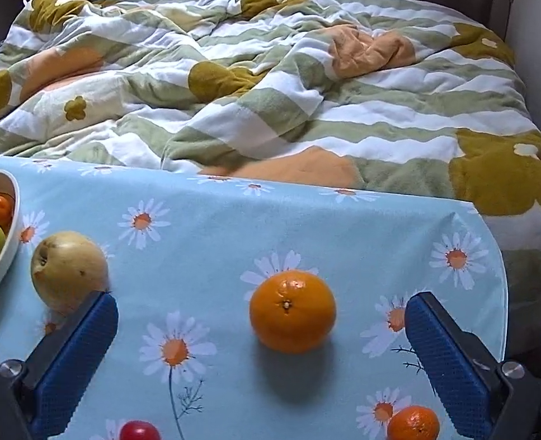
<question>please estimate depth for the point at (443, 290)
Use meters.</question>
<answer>Looks like 0.25 m.</answer>
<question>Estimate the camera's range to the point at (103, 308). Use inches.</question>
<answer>Looks like 4 in.</answer>
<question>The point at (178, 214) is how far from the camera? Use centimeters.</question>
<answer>I'd say 32 cm.</answer>
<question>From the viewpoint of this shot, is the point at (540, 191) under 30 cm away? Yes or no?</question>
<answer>No</answer>
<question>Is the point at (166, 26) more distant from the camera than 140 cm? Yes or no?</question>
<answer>No</answer>
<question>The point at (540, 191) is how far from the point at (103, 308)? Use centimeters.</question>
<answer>approx 50 cm</answer>
